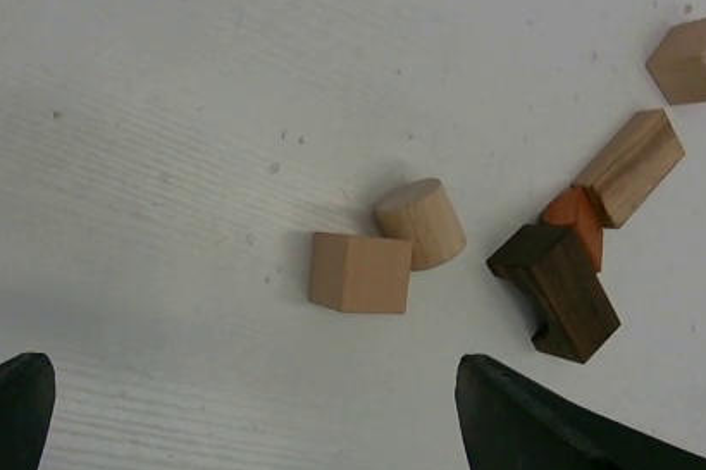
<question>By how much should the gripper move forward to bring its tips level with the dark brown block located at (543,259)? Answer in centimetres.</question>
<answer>12.4 centimetres</answer>
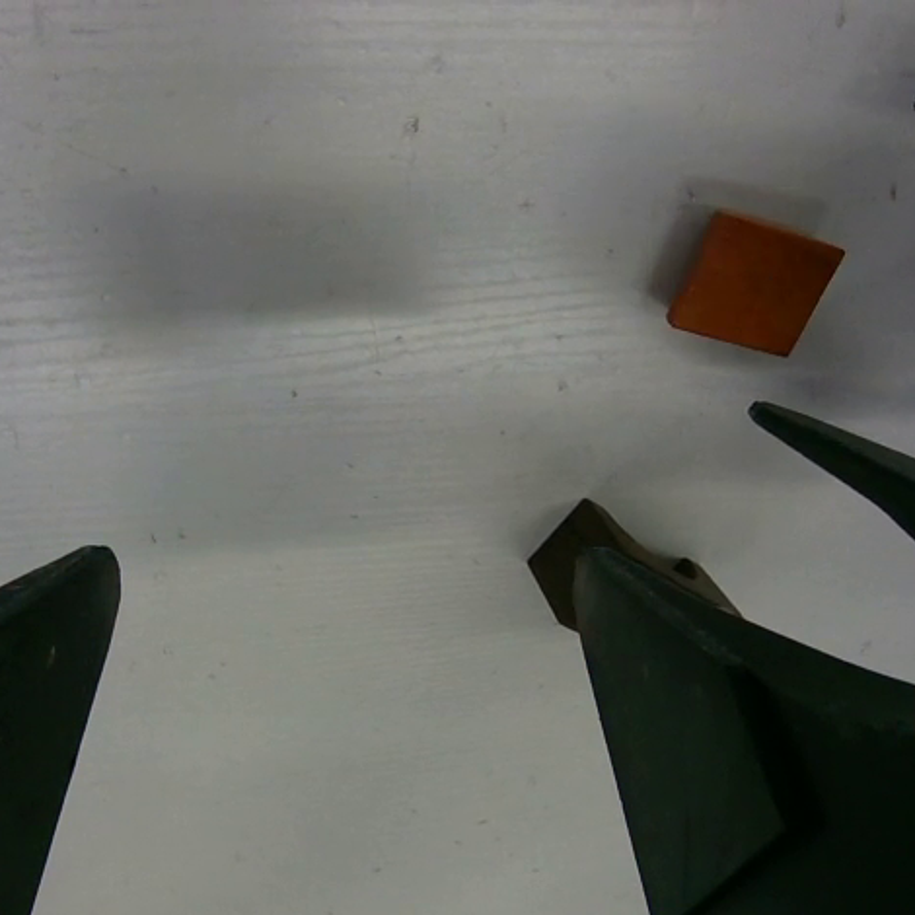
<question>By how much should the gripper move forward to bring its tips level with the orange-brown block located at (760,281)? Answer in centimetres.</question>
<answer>9.2 centimetres</answer>
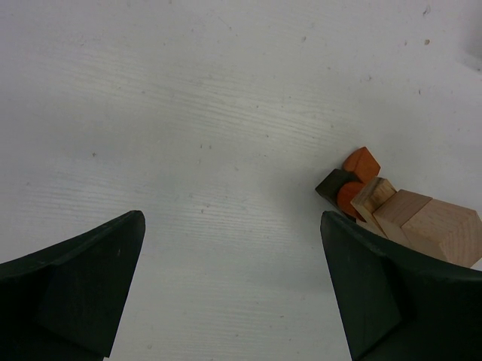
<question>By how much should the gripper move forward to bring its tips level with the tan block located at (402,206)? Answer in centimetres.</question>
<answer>4.3 centimetres</answer>
